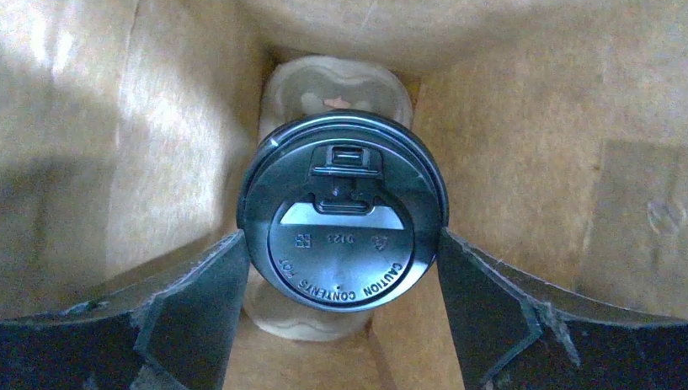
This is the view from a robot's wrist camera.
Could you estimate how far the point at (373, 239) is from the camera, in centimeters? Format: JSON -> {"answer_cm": 14.5}
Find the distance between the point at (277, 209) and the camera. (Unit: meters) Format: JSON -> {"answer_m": 0.140}
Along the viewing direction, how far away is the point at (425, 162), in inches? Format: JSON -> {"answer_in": 5.6}
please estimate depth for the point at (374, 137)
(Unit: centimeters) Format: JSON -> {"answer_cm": 13.6}
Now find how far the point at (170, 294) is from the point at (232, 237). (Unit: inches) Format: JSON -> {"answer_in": 2.0}
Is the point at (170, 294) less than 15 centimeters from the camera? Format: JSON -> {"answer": true}
